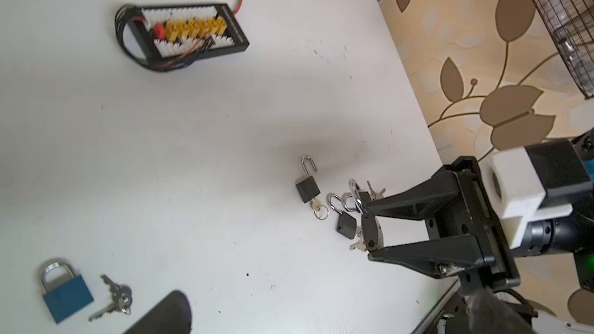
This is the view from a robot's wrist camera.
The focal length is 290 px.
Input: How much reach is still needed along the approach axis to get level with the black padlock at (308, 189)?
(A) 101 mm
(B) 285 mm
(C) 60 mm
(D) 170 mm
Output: (B)
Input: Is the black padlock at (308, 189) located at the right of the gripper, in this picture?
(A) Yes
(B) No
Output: (B)
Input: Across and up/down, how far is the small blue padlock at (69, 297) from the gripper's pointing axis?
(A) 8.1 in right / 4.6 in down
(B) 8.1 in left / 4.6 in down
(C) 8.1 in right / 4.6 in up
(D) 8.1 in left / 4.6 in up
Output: (B)
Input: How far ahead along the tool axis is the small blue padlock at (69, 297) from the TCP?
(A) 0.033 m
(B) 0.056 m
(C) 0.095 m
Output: (C)
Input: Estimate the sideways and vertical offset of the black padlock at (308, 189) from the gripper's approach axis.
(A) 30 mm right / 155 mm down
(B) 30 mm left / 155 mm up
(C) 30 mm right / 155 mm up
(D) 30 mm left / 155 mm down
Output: (D)
